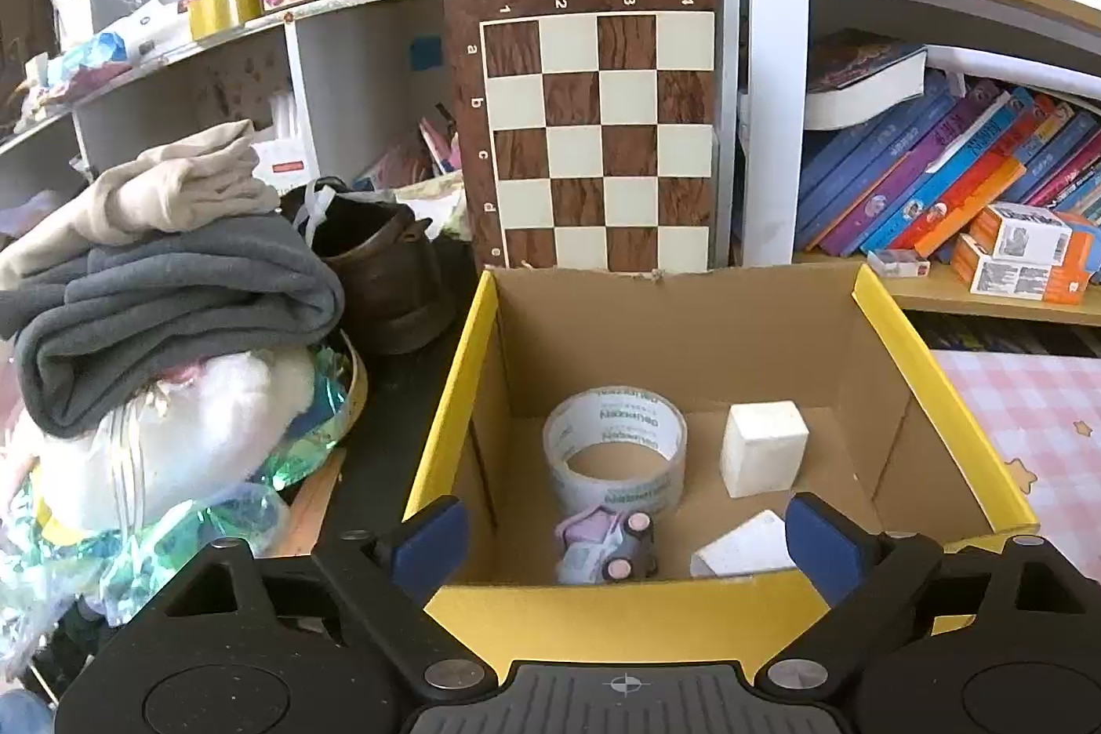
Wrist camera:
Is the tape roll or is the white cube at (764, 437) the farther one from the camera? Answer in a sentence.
Of the tape roll and the white cube at (764, 437), the one sitting further away is the tape roll.

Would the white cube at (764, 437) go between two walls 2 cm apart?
No.

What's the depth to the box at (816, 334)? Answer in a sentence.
From where the picture was taken, the box at (816, 334) is about 37.4 cm away.

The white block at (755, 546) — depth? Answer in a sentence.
The z-distance from the camera to the white block at (755, 546) is 28.4 cm.

